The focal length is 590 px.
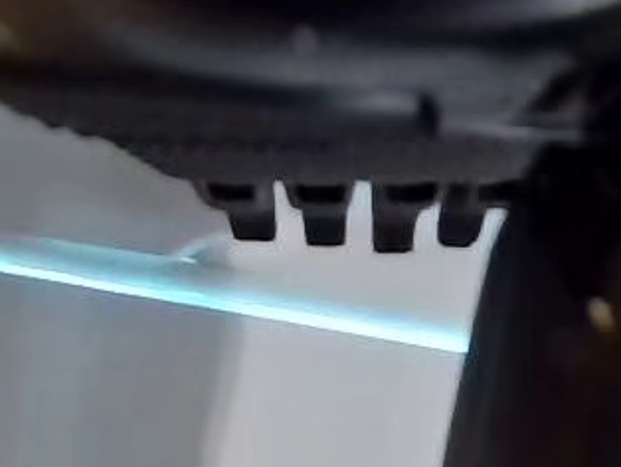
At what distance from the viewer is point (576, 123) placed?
0.189 feet

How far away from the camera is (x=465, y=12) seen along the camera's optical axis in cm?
5.0

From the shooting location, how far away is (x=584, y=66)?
53 millimetres

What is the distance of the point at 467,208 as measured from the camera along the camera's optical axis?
0.326 ft

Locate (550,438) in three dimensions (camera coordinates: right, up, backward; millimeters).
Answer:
(22, -18, -51)

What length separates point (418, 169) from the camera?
69mm

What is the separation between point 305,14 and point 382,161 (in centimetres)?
2.1

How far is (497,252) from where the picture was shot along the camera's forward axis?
65 mm

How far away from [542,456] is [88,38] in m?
0.053

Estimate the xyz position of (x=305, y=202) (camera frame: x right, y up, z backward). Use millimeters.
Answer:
(-1, 5, -113)

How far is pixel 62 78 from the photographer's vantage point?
0.053 m

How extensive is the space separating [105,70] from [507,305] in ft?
0.139

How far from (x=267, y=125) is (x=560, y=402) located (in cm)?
3.7

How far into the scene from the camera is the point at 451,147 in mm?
63

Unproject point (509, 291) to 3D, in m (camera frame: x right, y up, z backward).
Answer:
(0.020, -0.006, -0.059)

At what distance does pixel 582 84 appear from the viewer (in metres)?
0.055

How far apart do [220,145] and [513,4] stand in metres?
0.031
